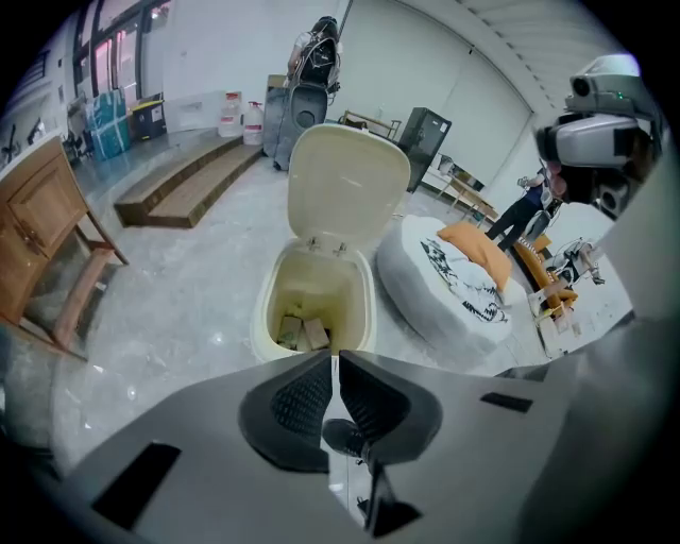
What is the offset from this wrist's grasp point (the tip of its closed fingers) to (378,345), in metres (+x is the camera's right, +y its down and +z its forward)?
(0.175, 0.270, 0.547)

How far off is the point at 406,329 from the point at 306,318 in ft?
1.607

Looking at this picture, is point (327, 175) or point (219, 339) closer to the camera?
point (327, 175)

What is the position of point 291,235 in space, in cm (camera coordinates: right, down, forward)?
(-26.8, -22.0, 90.9)

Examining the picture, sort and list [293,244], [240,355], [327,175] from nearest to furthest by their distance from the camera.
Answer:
[327,175] → [293,244] → [240,355]

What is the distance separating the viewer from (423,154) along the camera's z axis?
5.167ft

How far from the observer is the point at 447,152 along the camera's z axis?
1975 mm

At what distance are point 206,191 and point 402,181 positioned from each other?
47.49 inches

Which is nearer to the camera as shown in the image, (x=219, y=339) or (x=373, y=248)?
(x=219, y=339)

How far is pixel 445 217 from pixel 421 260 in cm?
182.2

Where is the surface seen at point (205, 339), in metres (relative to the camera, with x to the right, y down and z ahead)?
(-0.500, 0.255, 0.481)

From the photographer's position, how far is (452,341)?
566mm

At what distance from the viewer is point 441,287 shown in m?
0.626

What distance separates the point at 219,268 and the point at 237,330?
12.91 inches

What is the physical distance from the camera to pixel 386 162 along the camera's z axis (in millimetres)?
199

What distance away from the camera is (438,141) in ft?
4.646

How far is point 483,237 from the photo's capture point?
0.841m

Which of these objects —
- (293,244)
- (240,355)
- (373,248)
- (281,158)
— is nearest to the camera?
(293,244)

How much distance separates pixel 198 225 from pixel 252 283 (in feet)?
1.854

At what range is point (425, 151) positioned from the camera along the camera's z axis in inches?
60.63

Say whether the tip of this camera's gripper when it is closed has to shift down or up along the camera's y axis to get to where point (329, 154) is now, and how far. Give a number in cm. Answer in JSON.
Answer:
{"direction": "up", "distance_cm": 22.2}

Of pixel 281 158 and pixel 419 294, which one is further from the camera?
pixel 281 158

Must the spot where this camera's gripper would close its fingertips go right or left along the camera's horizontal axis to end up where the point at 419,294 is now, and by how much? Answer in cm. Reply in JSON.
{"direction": "right", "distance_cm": 33.8}

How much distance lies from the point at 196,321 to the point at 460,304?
109.7 centimetres

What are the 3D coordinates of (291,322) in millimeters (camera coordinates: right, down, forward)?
(-167, 183, 561)

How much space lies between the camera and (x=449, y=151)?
195.4cm

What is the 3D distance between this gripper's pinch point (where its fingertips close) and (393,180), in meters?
0.241
